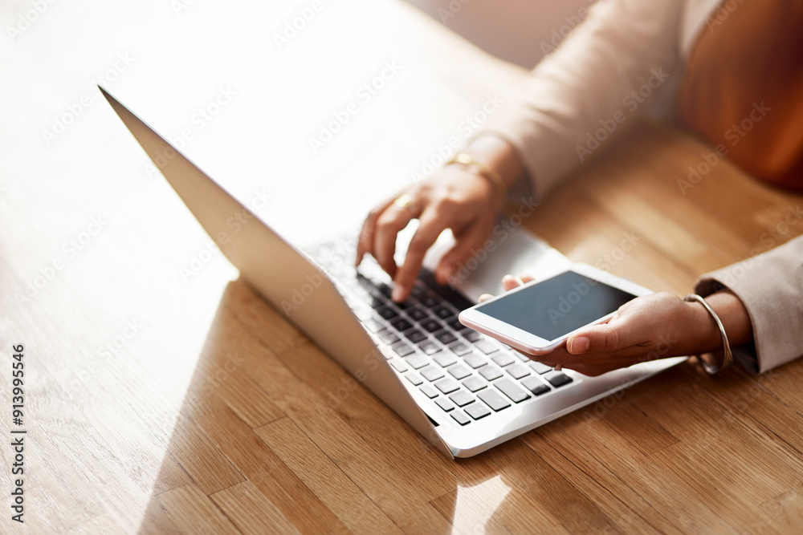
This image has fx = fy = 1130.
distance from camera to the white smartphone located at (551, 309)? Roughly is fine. About 77 cm.
